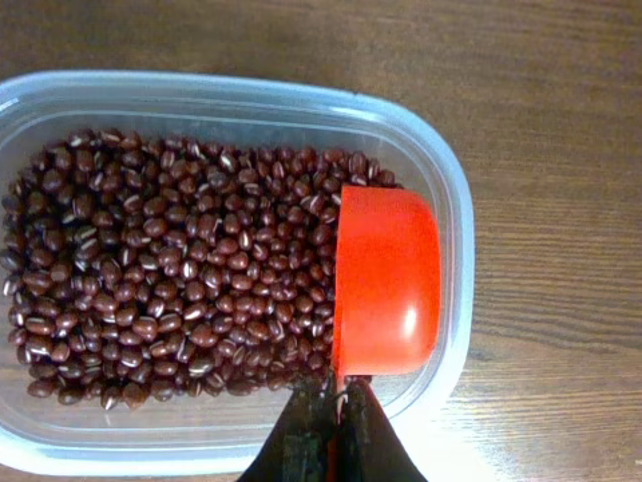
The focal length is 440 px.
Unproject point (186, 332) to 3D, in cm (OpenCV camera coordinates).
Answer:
(-4.7, 3.2, 15.3)

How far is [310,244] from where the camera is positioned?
6.43 inches

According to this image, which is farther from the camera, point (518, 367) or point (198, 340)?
point (518, 367)

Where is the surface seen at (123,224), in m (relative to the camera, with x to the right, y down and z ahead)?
(-0.066, -0.006, 0.149)

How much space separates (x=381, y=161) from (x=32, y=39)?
0.527 ft

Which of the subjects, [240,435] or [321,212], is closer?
[240,435]

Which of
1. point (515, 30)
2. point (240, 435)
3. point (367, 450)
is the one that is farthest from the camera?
point (515, 30)

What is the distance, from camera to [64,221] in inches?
5.74

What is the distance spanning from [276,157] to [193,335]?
0.070 m

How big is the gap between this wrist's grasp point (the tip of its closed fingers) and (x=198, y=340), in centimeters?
7.4

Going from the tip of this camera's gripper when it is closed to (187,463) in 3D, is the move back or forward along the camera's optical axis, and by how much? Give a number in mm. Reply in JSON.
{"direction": "forward", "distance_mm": 39}

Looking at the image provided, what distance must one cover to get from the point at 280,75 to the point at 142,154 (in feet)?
0.275

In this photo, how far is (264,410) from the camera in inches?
6.15

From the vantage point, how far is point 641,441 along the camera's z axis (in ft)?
0.779

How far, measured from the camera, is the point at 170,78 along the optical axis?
5.05 inches

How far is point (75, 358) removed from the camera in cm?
14.9

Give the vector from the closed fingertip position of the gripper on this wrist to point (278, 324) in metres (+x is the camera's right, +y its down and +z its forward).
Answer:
(-0.019, -0.004, 0.065)

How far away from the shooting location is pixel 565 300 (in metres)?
0.229

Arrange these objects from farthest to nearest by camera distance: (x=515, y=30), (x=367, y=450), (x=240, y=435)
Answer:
(x=515, y=30) > (x=240, y=435) > (x=367, y=450)

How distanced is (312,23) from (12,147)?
13.9 cm

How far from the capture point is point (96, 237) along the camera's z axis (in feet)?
0.478

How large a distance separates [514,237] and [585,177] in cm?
5.4

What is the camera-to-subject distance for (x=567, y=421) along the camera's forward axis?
0.230m

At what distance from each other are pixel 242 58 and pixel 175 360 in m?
0.137

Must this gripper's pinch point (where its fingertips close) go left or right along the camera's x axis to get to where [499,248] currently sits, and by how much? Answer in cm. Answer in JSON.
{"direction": "right", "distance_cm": 8.9}

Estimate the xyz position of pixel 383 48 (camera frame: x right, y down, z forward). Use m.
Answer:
(0.031, -0.095, 0.213)
